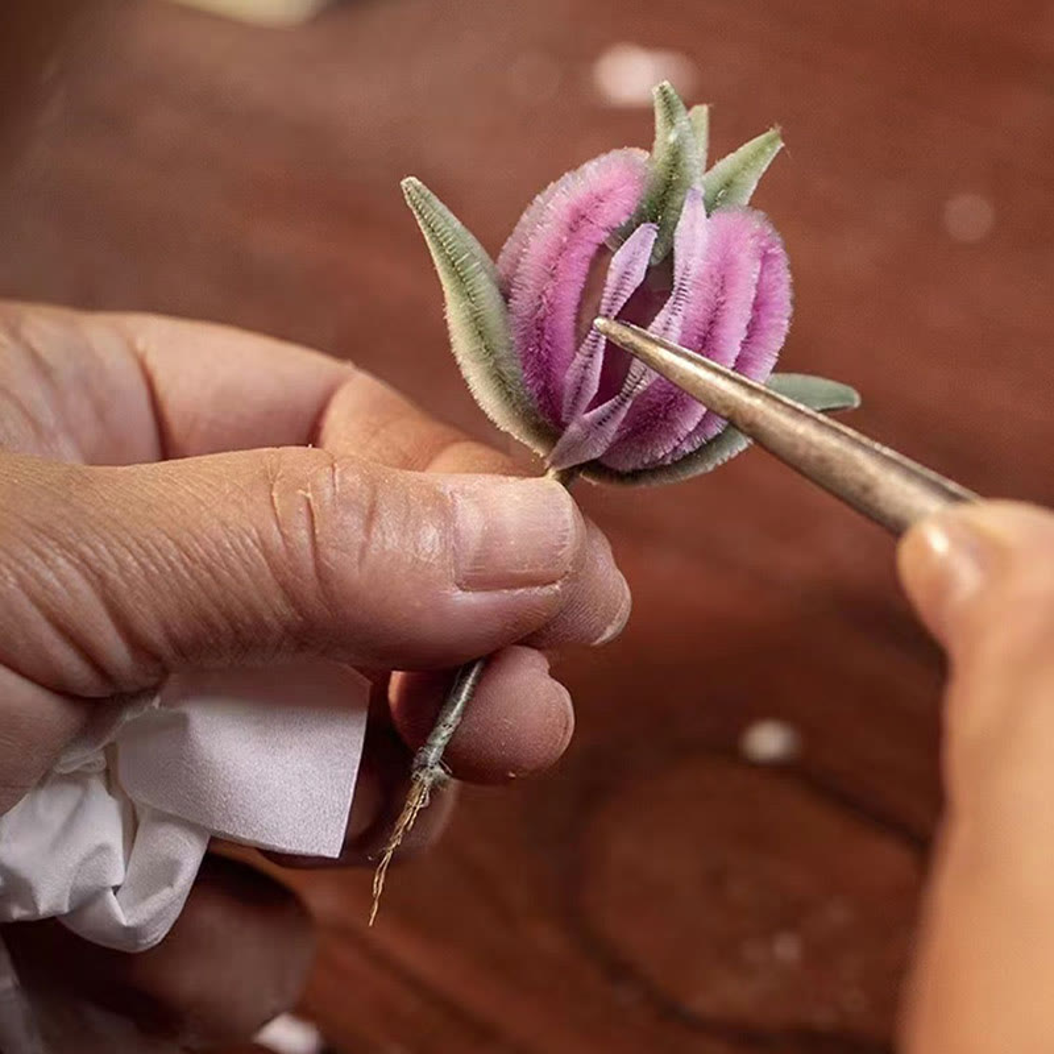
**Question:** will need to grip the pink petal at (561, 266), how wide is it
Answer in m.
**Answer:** 0.010 meters

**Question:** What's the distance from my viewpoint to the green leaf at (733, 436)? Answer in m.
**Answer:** 0.248 meters

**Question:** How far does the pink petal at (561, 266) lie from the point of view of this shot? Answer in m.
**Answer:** 0.244 meters

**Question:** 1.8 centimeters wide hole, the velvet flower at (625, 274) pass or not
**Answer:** No

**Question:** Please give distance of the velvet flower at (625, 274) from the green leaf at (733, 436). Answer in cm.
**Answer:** 2.4 centimeters

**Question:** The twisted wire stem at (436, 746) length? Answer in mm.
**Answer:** 58 millimeters

